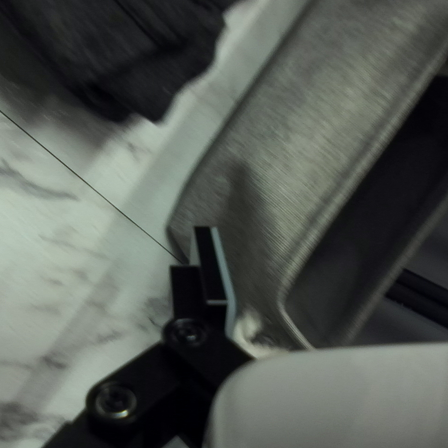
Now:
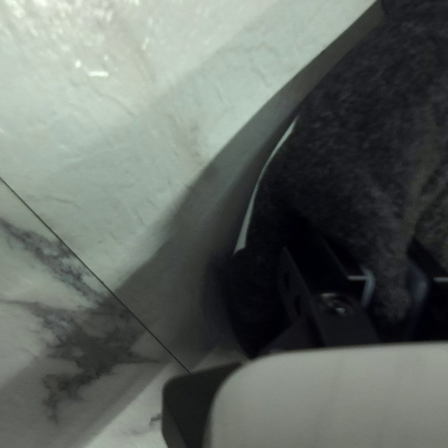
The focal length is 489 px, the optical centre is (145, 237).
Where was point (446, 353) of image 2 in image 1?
on the gripper
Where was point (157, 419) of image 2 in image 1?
out of view
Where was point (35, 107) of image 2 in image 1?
out of view
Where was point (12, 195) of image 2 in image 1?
out of view
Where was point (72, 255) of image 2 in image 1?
out of view
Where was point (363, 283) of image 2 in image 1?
on the gripper
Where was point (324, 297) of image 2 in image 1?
on the gripper
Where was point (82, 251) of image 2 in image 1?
out of view
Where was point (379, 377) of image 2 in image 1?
on the gripper
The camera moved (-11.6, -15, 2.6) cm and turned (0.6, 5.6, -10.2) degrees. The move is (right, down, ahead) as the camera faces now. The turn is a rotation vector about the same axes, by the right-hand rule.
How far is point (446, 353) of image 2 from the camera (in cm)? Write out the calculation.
Same point in image 1: it moves with the camera, so can't triangulate
Depth by eye ≈ 7.9 cm
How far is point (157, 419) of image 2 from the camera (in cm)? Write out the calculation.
Same point in image 1: out of view, so can't triangulate
Depth by eye ≈ 26.3 cm
